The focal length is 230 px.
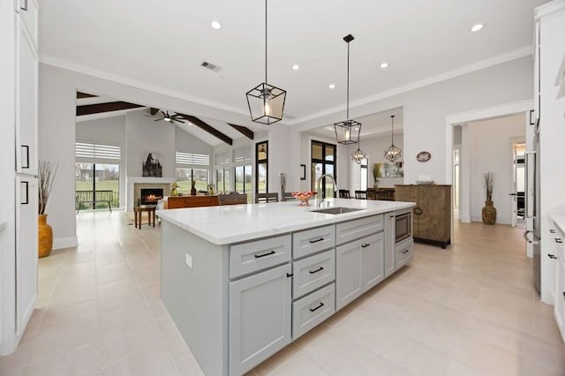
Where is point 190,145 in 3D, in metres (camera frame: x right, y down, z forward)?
(-4.62, -2.14, 11.75)

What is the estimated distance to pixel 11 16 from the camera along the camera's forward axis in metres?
1.49

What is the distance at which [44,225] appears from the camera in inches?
138

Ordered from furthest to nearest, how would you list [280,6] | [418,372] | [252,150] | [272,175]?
1. [252,150]
2. [272,175]
3. [280,6]
4. [418,372]

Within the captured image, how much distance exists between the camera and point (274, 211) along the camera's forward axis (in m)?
2.26

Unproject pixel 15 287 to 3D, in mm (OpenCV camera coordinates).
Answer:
(-1766, 657, 1553)

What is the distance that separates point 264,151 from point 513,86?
6.45 m

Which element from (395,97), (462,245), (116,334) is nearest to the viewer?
(116,334)

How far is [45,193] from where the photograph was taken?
11.6 ft

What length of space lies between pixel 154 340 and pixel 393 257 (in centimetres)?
239

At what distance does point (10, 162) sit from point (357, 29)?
3777mm

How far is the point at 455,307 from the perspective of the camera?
6.86 ft

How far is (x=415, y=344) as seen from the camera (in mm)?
1613

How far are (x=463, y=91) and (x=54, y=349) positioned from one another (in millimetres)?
6036

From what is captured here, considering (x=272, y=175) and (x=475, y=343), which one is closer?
(x=475, y=343)

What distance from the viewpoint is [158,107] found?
199 inches

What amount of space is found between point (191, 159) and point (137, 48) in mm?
8604

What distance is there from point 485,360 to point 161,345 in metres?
2.11

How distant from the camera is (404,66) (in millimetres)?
4109

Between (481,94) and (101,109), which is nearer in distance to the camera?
(481,94)

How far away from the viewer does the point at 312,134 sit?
859 centimetres

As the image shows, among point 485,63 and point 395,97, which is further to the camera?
point 395,97

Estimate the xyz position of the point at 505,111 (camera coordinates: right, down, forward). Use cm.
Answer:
(353, -121, 372)
